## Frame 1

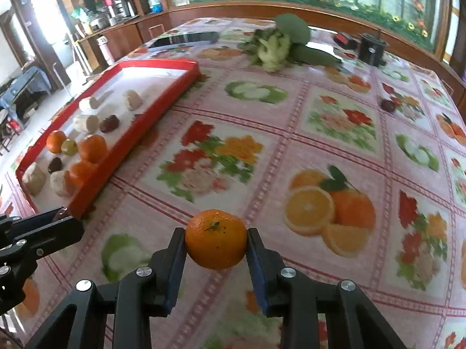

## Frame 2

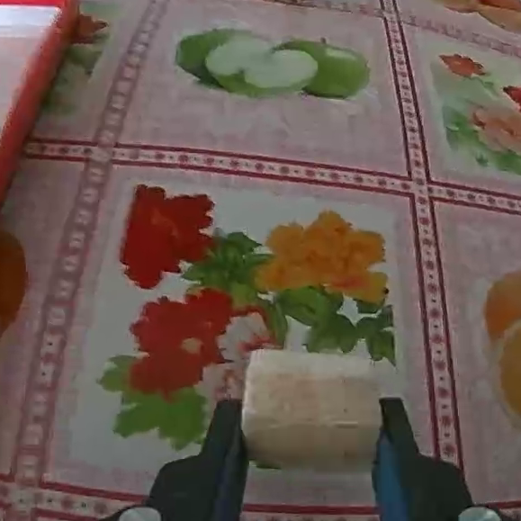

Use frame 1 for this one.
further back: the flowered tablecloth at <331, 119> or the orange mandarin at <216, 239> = the flowered tablecloth
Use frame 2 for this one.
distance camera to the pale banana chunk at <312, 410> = 0.10 meters
